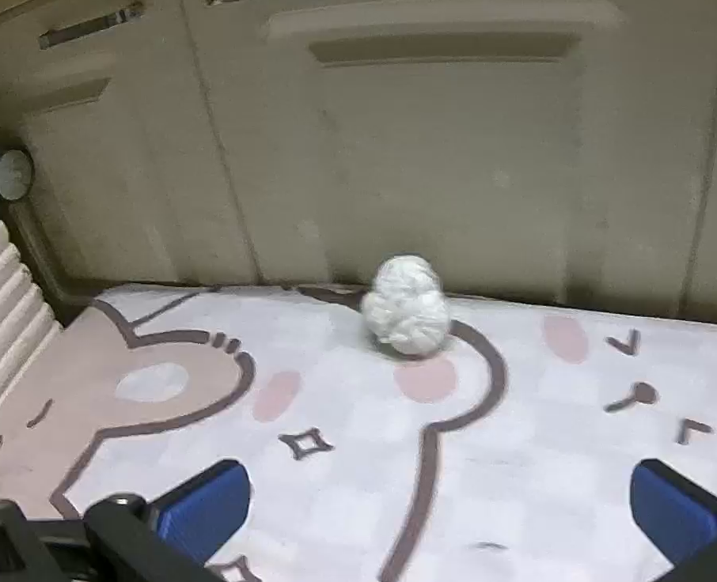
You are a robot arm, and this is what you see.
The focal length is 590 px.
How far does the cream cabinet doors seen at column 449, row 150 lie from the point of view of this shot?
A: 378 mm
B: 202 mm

A

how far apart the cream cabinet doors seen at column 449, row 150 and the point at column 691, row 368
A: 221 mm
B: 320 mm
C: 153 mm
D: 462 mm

A

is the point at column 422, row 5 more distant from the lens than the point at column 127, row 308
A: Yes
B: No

B

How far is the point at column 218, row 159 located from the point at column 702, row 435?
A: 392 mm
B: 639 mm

A

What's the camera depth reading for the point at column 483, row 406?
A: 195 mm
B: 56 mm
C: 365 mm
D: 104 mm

C

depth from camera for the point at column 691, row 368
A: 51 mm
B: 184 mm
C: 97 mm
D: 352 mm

D

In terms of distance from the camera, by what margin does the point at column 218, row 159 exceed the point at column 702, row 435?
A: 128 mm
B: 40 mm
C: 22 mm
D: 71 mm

A

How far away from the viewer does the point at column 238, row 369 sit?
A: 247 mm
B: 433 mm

B

